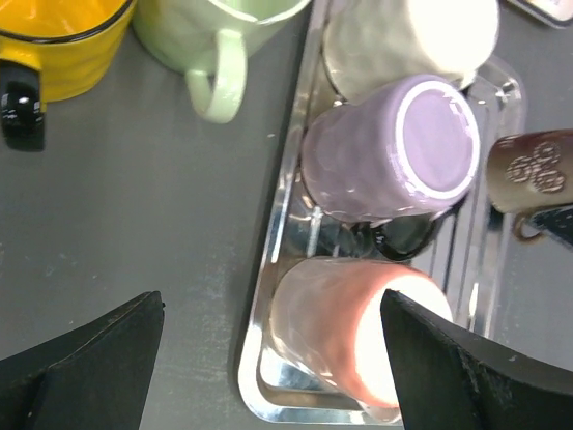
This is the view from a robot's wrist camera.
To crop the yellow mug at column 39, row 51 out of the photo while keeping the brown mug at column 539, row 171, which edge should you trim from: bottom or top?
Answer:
top
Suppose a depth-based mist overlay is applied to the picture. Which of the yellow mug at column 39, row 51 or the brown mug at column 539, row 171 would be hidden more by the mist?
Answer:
the brown mug
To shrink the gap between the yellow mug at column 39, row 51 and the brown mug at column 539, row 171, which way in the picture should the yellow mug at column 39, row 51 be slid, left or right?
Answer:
right
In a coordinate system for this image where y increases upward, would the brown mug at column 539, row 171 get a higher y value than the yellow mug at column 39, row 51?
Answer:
no
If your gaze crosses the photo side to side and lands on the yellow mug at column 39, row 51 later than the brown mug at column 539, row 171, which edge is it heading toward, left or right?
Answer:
left
